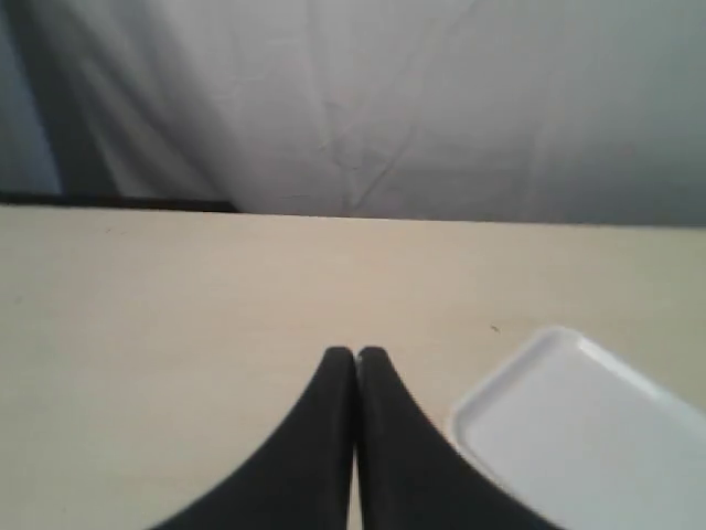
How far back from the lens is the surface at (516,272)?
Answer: 23.7 inches
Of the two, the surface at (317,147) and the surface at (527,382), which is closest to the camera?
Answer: The surface at (527,382)
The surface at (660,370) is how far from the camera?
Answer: 20.0 inches
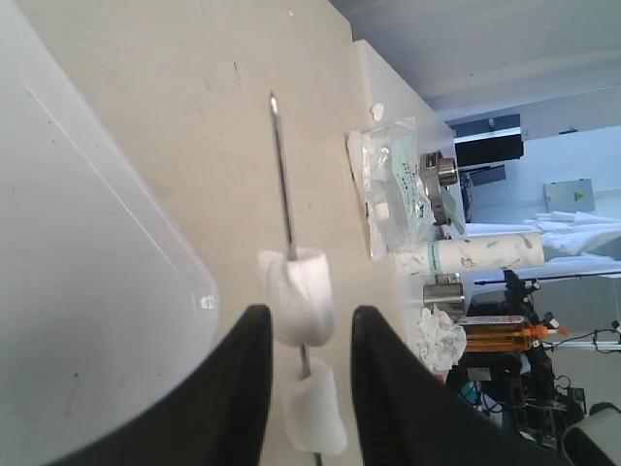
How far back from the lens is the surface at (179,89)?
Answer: 14.2 inches
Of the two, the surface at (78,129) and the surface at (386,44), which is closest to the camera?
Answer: The surface at (78,129)
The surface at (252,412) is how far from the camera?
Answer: 3.6 inches
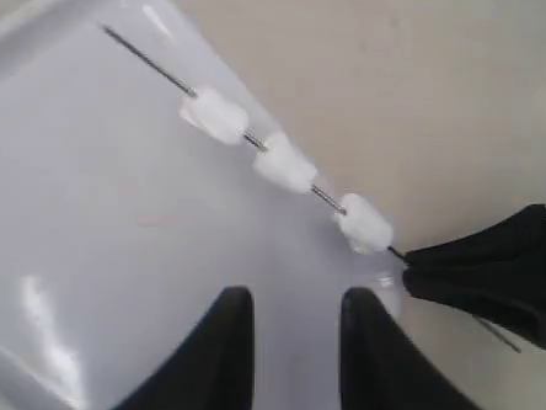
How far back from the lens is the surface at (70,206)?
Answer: 10.1 inches
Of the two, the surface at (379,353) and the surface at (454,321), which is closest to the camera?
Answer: The surface at (379,353)
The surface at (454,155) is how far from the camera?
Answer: 19.2 inches
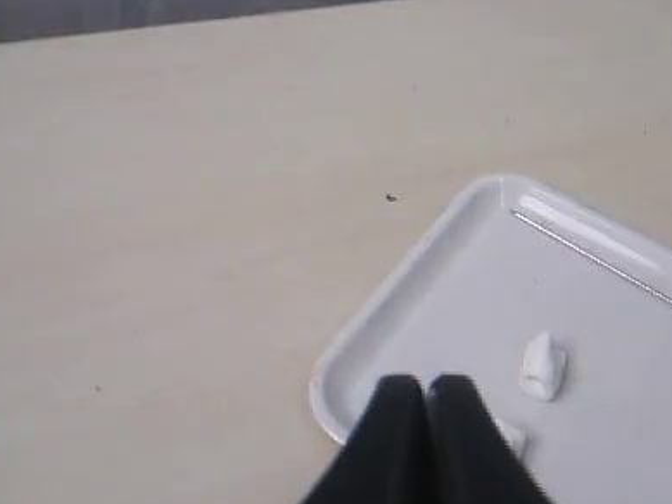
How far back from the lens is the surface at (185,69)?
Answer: 21.2 inches
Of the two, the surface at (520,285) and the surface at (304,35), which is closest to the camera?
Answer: The surface at (520,285)
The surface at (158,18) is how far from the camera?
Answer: 28.3 inches
